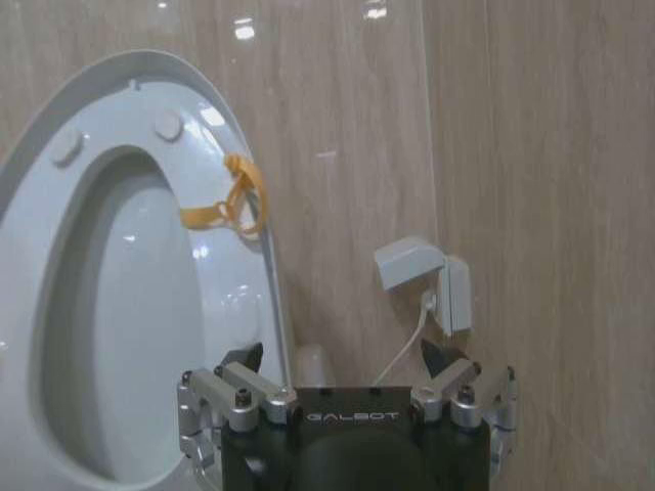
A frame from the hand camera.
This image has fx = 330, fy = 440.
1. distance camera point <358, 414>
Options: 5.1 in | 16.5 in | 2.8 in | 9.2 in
5.1 in
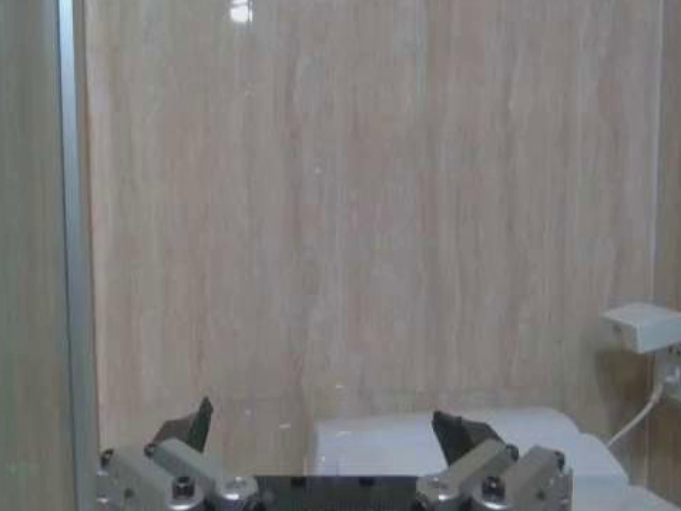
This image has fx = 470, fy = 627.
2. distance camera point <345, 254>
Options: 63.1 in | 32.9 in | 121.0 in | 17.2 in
32.9 in
